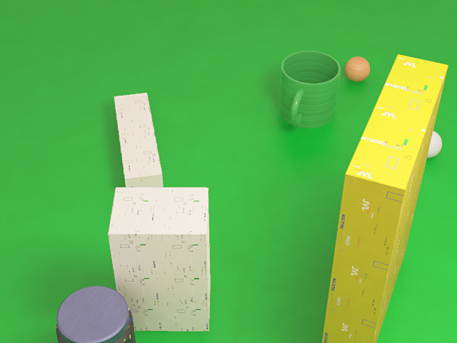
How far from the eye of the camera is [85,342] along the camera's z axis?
764 mm

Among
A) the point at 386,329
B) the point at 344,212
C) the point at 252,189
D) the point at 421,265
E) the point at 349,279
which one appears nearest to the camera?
the point at 344,212

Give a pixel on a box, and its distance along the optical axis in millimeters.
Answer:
[162, 256], 803 millimeters

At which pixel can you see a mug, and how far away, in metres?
[308,97], 1.126 metres

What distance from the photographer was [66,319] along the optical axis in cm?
78.3

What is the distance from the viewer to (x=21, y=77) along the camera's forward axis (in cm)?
126.1

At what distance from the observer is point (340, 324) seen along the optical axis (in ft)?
2.615

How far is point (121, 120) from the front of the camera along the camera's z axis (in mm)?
1119

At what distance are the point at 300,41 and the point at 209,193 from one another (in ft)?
1.345

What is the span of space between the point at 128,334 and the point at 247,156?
15.65 inches

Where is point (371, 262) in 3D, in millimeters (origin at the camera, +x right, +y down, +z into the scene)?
(134, 85, 722)

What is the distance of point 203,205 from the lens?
810 mm

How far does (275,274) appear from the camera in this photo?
954 millimetres

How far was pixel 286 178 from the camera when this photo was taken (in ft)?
3.551

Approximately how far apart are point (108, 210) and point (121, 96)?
0.207 m

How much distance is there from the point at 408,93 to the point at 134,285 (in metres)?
0.351

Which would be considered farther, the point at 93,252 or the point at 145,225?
the point at 93,252

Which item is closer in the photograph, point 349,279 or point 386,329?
point 349,279

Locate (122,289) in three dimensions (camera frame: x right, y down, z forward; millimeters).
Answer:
(-115, 128, 839)
